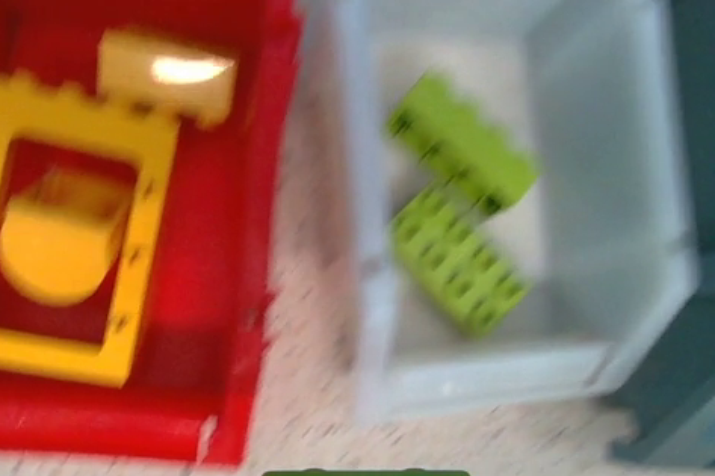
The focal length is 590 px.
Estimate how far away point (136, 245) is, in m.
0.21
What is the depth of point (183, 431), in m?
0.20
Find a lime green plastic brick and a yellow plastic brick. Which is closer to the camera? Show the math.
Lime green plastic brick: pixel (467, 150), depth ≈ 23.8 cm
Yellow plastic brick: pixel (23, 109), depth ≈ 20.2 cm
Comparison: 20.2 < 23.8
Answer: yellow plastic brick
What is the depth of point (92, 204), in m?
0.21
